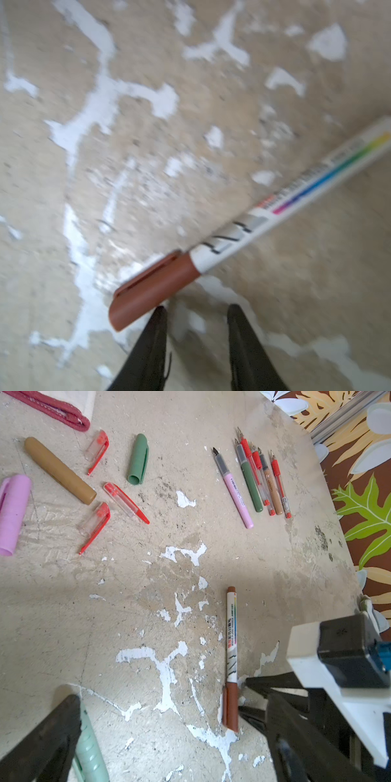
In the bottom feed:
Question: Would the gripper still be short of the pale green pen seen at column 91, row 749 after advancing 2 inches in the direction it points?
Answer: No

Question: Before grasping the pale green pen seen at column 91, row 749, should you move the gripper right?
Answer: No

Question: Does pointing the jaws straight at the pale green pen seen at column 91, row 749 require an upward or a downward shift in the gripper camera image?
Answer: Down

